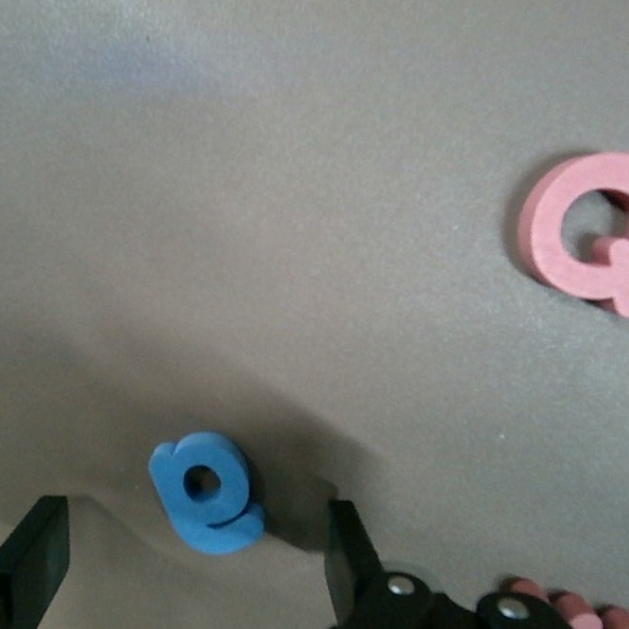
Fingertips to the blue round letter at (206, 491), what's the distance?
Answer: Approx. 2.3 cm.
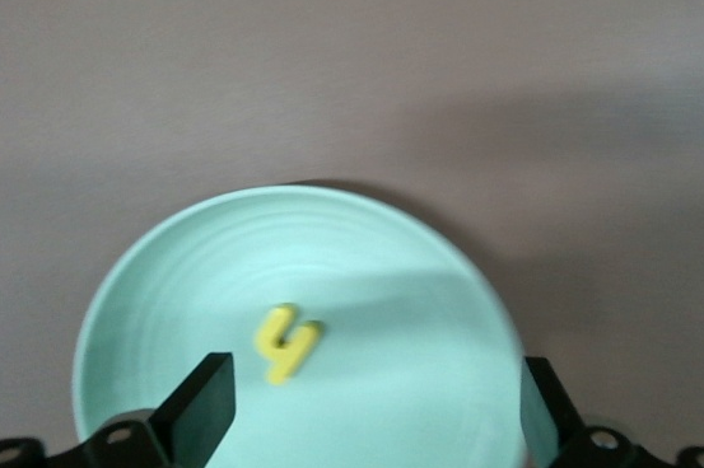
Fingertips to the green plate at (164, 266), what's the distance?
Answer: Approx. 11.8 cm.
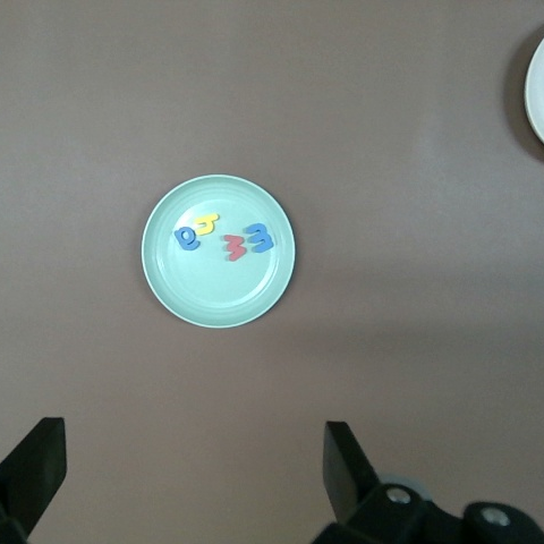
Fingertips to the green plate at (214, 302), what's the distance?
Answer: Approx. 43.0 cm.
